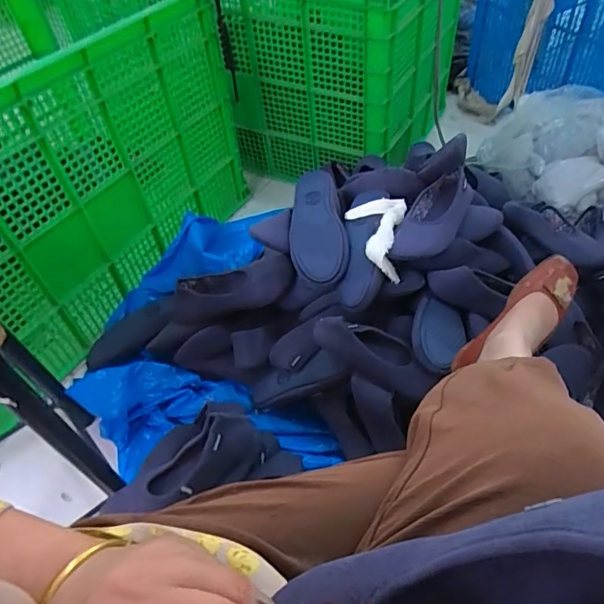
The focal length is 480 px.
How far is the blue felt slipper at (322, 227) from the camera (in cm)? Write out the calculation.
Opposite edges: (307, 172), (326, 284)
True size parallel to the image plane ≈ 20.7 cm
Size in the image = sqrt((326 - 307)^2 + (284 - 172)^2) = 114 px
Distance = focal length * true size / size in the image = 480 * 20.7 / 114 = 87.2 cm
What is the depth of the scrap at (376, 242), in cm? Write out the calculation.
Opposite edges: (395, 198), (395, 284)
True size parallel to the image plane ≈ 15.2 cm
Size in the image = 284 - 198 = 86 px
Distance = focal length * true size / size in the image = 480 * 15.2 / 86 = 84.8 cm
